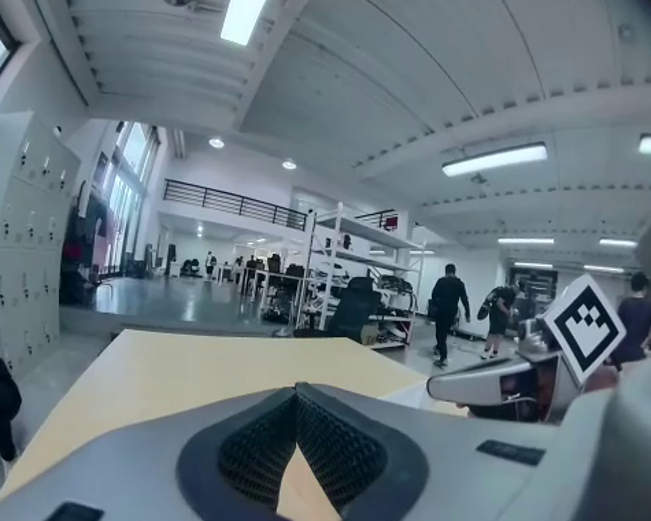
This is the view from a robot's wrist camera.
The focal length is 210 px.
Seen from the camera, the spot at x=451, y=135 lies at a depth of 193.6 centimetres.
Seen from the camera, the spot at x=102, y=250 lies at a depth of 177.8 centimetres.
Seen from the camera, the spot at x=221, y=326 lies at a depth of 213.4 centimetres.
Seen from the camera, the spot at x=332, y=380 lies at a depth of 53.9 centimetres.
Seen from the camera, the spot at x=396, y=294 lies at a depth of 307.2 centimetres.
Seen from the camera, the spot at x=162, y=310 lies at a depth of 200.1 centimetres.
